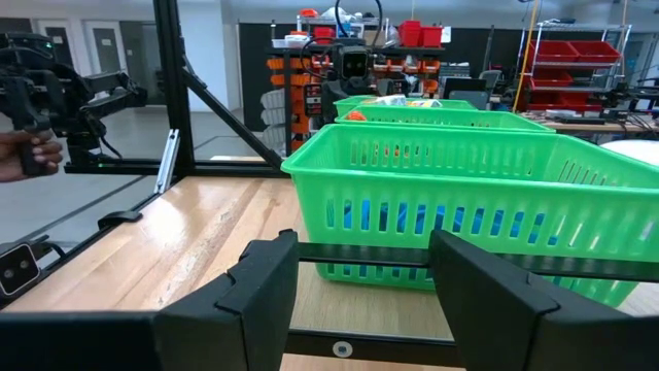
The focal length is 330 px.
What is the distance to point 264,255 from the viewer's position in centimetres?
8.4

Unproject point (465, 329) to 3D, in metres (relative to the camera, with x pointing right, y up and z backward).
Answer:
(0.034, -0.036, -0.083)

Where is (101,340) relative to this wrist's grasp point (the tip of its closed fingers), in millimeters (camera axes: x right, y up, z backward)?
(-35, 2, 74)

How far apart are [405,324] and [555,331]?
0.279 meters

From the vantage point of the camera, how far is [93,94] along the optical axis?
747 mm

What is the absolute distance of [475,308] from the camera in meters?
0.078

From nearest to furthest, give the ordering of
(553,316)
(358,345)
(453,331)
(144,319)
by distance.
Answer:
(144,319)
(553,316)
(453,331)
(358,345)

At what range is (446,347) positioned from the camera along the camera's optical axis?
282mm

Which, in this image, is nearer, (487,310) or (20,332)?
(20,332)

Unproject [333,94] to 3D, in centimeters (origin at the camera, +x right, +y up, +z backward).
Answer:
(0.3, 14.9, -53.6)

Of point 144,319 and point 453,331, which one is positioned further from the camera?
point 453,331

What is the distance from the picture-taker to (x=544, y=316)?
57 millimetres

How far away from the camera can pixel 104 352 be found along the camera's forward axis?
35 millimetres

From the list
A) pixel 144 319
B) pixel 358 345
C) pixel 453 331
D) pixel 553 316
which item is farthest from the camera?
pixel 358 345

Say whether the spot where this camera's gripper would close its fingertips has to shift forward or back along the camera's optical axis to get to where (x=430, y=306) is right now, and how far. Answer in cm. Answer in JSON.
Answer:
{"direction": "forward", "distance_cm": 22.2}

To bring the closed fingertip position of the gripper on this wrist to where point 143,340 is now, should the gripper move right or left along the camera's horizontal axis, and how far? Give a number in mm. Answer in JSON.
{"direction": "left", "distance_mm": 30}

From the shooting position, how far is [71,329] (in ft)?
0.113

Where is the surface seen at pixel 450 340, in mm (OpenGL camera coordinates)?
(105, -136, -290)

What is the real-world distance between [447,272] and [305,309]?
0.262m

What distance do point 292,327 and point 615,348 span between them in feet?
0.958

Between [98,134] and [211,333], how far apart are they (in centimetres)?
90.1

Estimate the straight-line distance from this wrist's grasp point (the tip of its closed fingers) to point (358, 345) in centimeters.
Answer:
21.7

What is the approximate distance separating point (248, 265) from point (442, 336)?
27.3 centimetres

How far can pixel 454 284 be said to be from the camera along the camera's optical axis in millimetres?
88

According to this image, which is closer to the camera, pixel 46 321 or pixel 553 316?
pixel 46 321

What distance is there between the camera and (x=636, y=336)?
0.135 feet

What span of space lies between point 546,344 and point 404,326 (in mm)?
273
